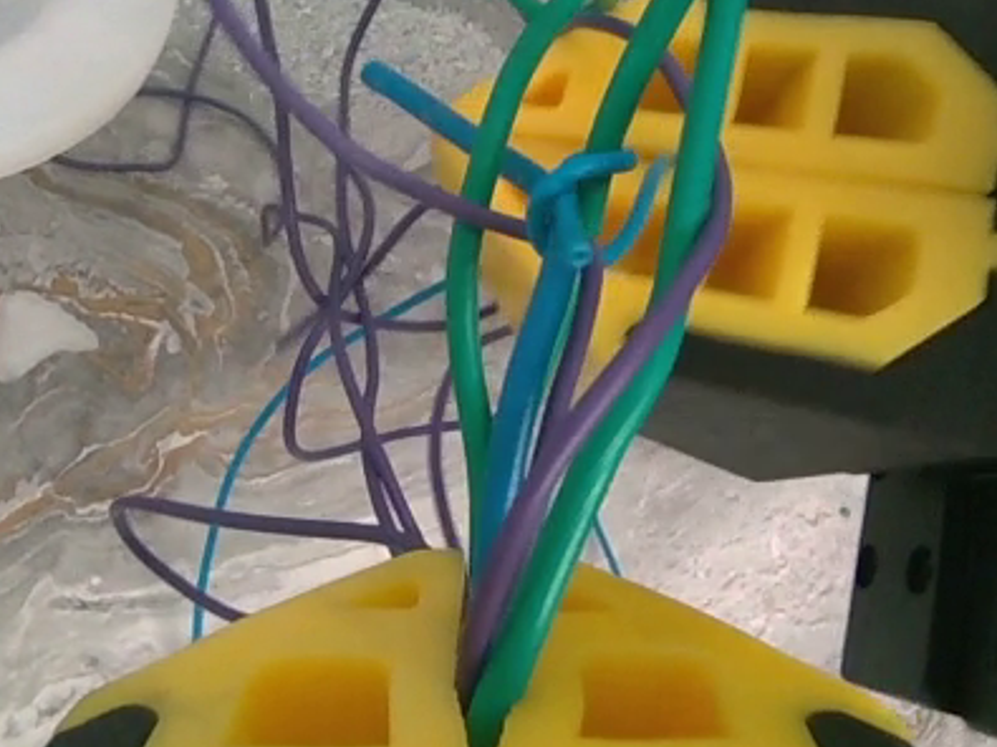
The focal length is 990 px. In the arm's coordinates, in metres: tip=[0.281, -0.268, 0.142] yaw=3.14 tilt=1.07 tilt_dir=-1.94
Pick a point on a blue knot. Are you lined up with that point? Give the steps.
Blue knot: at (566, 190)
Going straight down, the gripper lands at: (119, 697)
Error right in the image ≈ -0.009 m, ignoring height (the point only appears right of the landing spot because of the viewpoint)
Error up in the image ≈ 0.029 m
Image right, in the arm's axes = (cos(yaw), sin(yaw)) = (cos(3.14), sin(3.14)) = (-1.000, 0.002)
Image up, in the arm's axes = (-sin(yaw), cos(yaw)) = (-0.002, -1.000)
Move = error right × image right + error up × image up = -0.009 × (-1.000, 0.002) + 0.029 × (-0.002, -1.000) = (0.009, -0.029) m
Goal = tip + move = (0.281, -0.268) + (0.009, -0.029) = (0.290, -0.297) m
Length of the move = √(0.009² + (-0.029)²) = 0.030 m
Lined up (within 0.02 m)? 0.030 ≥ 0.02, so no
